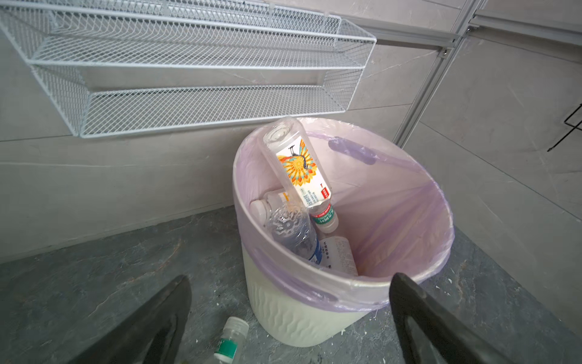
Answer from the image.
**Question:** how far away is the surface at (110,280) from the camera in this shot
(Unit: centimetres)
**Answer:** 39.4

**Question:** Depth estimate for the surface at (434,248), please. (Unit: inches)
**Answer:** 8.2

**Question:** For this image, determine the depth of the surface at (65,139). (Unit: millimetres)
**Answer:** 342

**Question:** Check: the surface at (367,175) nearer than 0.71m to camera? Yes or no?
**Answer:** Yes.

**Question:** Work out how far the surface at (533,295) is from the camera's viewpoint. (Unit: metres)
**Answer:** 0.506

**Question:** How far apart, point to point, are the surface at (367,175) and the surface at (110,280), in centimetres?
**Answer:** 52.3

